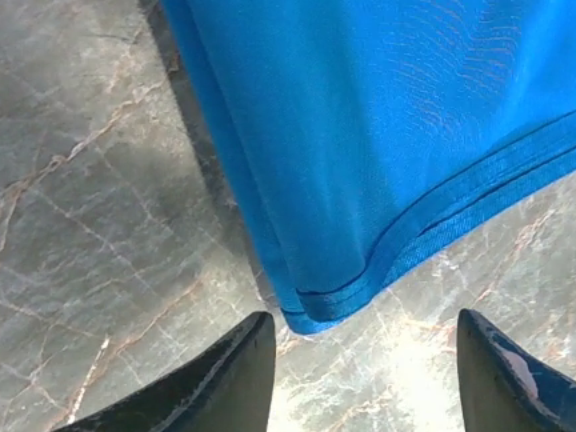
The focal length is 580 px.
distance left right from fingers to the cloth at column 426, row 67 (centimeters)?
2.0 centimeters right

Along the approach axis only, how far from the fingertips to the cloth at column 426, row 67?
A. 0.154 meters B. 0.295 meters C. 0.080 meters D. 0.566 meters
C.

